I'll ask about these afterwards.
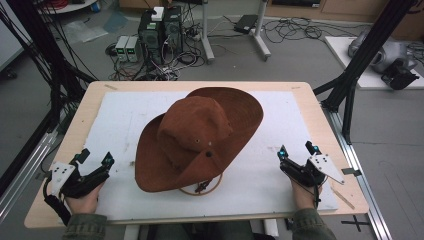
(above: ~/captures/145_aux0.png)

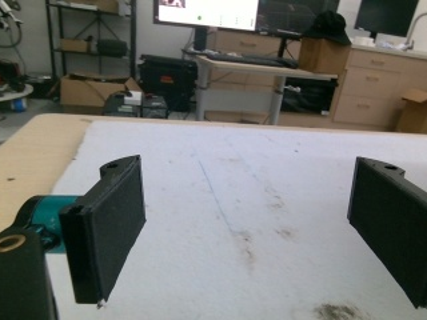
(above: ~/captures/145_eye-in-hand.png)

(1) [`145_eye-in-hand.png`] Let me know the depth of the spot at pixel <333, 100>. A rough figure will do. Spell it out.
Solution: Three hundred eleven centimetres
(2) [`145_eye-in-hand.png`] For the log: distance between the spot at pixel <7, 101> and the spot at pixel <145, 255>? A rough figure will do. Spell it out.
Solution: Two hundred ninety-five centimetres
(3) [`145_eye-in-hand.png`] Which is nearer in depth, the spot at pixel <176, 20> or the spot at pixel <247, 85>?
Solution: The spot at pixel <176, 20>
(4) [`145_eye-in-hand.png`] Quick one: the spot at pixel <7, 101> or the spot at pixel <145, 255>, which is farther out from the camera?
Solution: The spot at pixel <7, 101>
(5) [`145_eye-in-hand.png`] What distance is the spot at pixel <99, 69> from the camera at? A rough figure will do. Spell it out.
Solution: Three hundred eleven centimetres
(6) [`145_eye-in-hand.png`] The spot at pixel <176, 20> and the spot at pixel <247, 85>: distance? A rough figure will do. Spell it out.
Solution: One hundred twenty-nine centimetres
